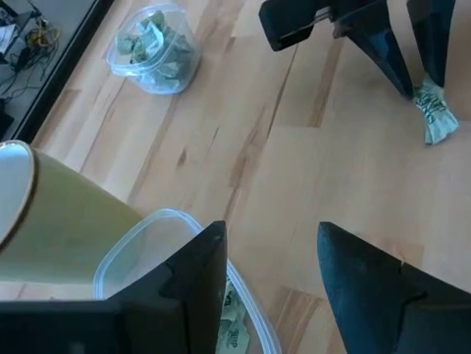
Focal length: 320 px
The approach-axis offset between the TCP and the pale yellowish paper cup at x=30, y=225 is 74 mm.
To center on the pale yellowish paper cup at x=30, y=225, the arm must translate left.
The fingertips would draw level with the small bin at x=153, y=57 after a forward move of 238 mm.
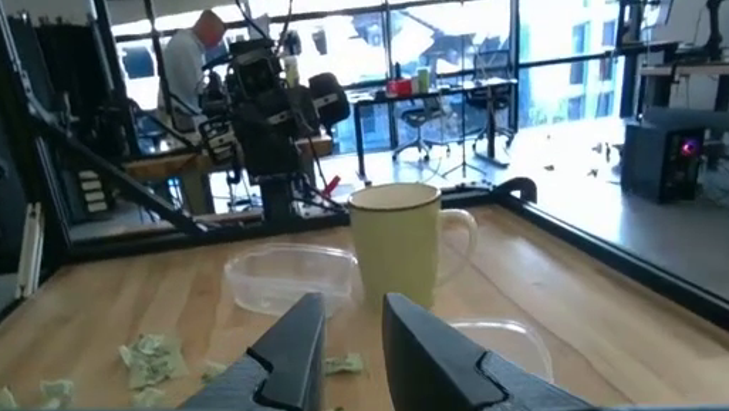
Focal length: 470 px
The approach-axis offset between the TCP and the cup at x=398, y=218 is 316 mm.
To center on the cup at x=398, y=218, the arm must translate right.
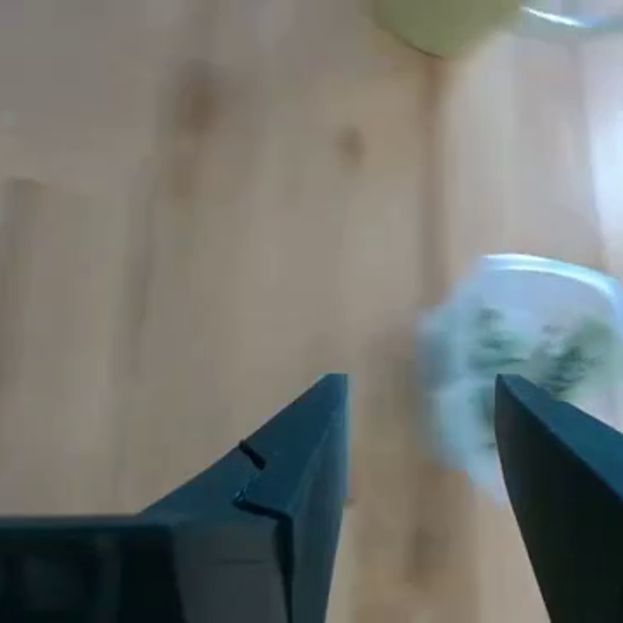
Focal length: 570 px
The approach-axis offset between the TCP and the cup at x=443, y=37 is 203 mm.
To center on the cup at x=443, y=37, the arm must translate right.
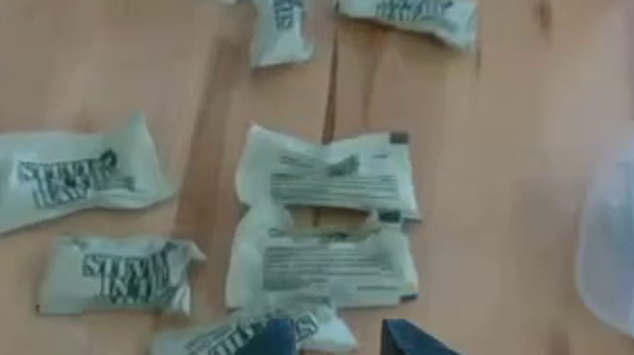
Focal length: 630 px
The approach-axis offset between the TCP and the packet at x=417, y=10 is 150 mm.
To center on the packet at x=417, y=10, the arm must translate right.
